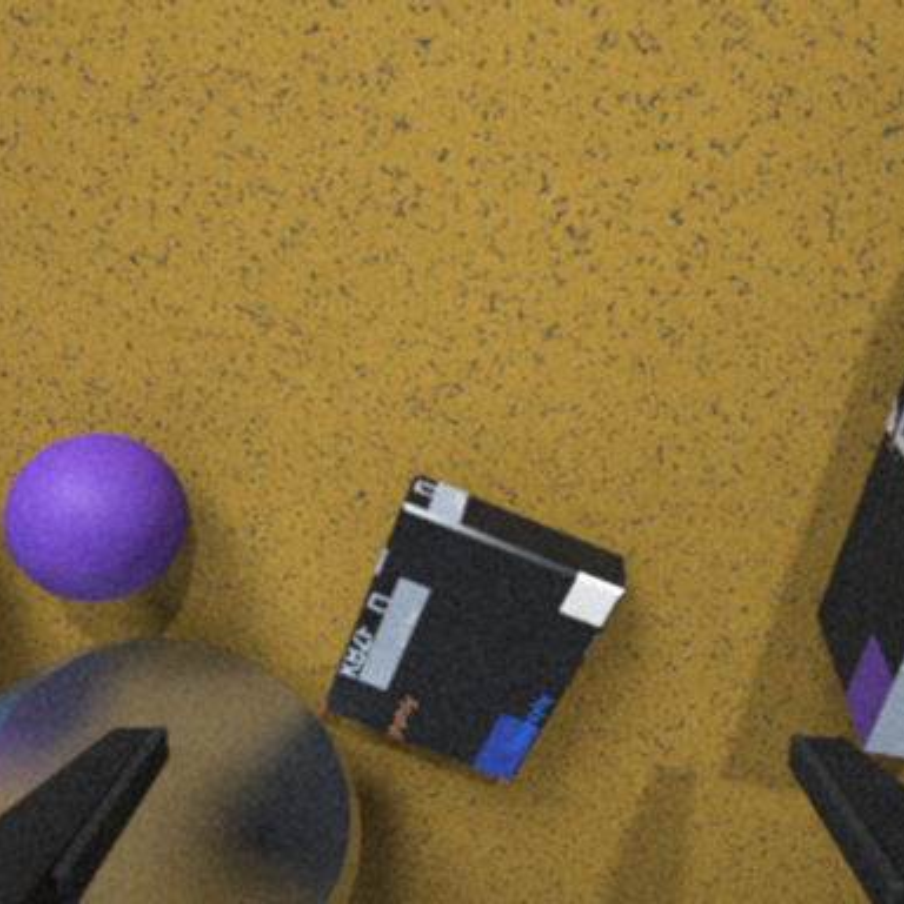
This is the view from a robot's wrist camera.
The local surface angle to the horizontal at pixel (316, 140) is 0°.
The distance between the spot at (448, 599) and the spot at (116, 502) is 6.0 centimeters.
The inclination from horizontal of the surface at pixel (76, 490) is 52°.
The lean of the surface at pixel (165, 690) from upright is 0°.
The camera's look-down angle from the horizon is 61°.
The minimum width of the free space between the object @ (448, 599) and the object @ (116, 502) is 3.6 centimeters.
